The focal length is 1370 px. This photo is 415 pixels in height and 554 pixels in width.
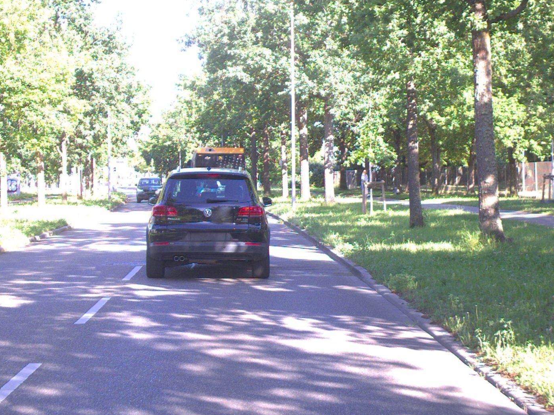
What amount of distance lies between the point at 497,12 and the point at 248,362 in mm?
14157

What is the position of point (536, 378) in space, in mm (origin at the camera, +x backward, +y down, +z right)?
(-9697, 1206, 1833)

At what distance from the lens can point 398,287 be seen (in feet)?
60.5

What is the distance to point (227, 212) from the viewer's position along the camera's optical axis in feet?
63.2

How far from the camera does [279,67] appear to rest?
54.7 metres

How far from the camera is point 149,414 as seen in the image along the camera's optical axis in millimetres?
8926

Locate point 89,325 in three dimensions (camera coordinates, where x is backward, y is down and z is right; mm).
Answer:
(-13922, 1195, -1910)

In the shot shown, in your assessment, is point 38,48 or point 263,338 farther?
point 38,48

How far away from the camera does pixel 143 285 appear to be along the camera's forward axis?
62.3 ft

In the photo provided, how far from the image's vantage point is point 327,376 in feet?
34.3

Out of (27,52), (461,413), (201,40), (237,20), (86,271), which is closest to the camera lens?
(461,413)

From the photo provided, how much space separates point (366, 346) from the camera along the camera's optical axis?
12.4 metres

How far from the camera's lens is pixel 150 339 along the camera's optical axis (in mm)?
12702

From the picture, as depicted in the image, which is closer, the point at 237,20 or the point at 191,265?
the point at 191,265

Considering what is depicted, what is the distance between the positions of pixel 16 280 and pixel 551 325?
1030cm

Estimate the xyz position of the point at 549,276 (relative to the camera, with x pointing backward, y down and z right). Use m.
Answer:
(-18.87, 0.94, 3.75)

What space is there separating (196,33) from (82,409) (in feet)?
191

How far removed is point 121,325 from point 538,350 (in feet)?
15.2

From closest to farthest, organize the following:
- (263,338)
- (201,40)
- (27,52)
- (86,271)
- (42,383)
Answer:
(42,383) → (263,338) → (86,271) → (27,52) → (201,40)

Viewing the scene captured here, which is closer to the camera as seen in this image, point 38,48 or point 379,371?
point 379,371

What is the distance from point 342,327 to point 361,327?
227 millimetres

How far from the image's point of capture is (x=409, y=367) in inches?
433

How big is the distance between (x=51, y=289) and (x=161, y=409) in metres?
10.1
